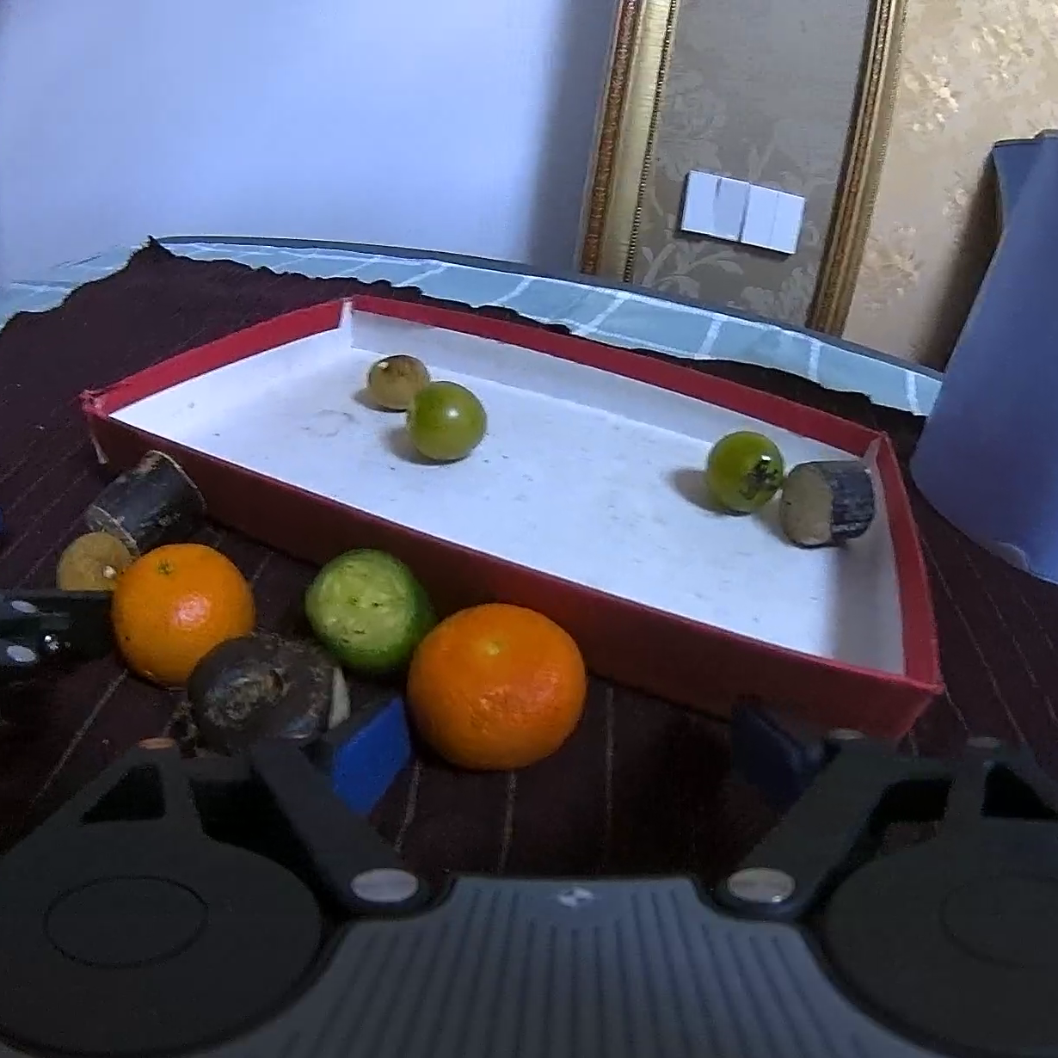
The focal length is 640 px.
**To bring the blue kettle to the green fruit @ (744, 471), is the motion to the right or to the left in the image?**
left

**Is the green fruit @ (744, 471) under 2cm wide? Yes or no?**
no

